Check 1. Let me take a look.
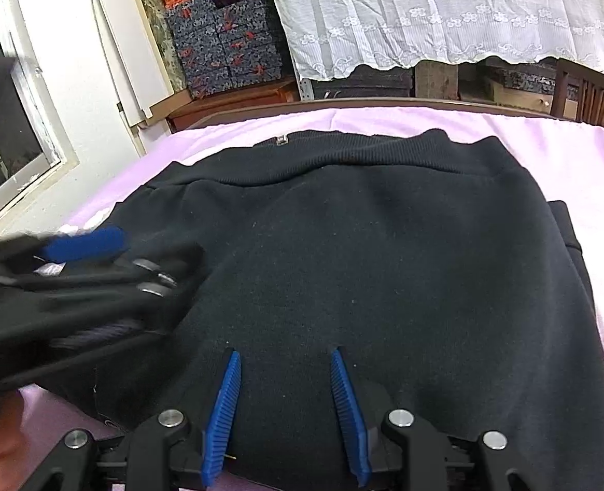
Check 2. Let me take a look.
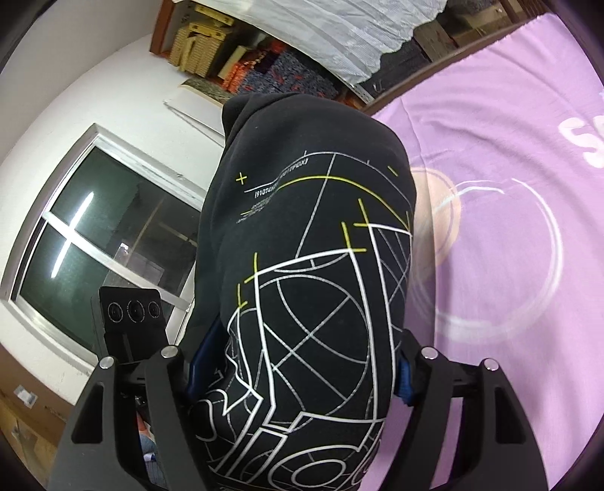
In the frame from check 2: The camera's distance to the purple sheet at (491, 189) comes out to 6.1 inches.
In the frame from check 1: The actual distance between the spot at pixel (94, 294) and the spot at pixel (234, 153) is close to 7.0 inches.
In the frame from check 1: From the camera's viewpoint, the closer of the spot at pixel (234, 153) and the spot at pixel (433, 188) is the spot at pixel (433, 188).
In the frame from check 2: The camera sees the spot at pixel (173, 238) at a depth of 46.3 inches.
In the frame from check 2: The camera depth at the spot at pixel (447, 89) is 8.9 inches.
